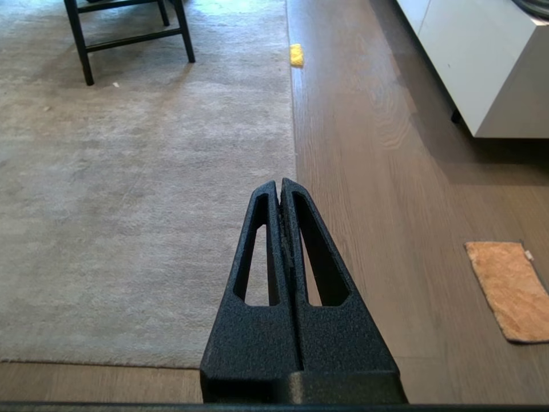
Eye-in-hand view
From the lens, the cloth is about 0.811 meters away.
The longest visible dimension of the cloth is 0.243 meters.
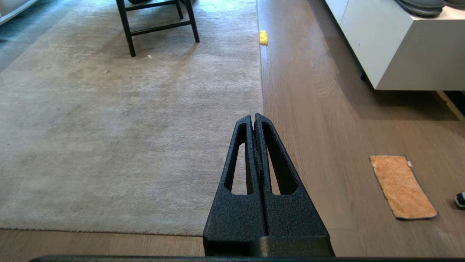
From the lens, the cloth is about 0.819 meters away.
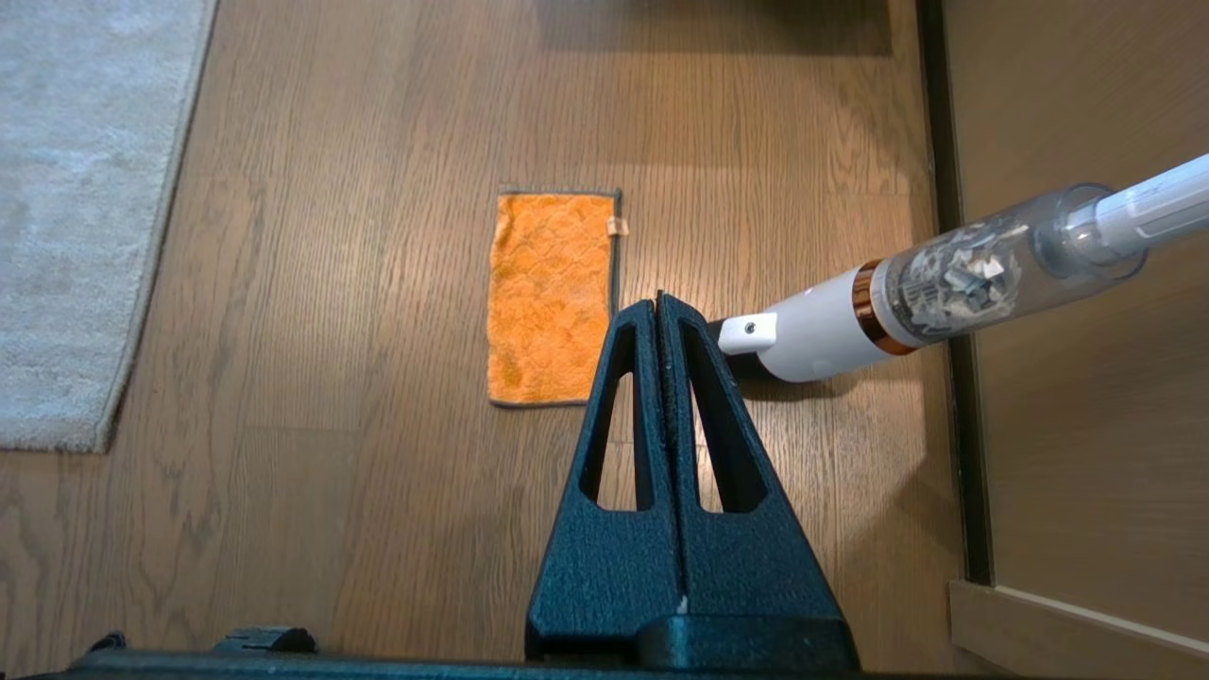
From the lens, the cloth is about 0.672 meters away.
